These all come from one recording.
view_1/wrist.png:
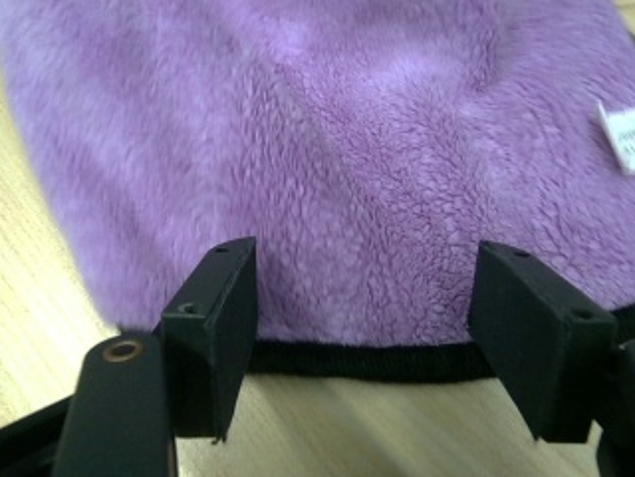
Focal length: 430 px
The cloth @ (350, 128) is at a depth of 4.3 in.
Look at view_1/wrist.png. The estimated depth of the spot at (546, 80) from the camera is 4.6 in.
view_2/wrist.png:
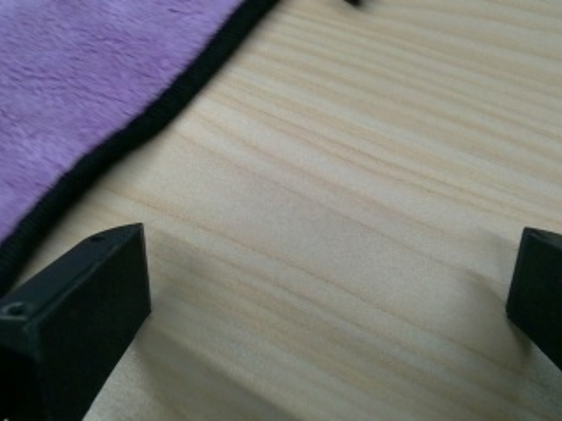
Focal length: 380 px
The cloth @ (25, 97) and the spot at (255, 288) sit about 4.1 in from each other.
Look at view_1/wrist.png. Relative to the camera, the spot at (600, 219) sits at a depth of 3.8 in.
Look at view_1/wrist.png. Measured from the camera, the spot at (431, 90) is 4.6 in away.
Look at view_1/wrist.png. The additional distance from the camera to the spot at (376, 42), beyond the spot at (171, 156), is 0.8 in.
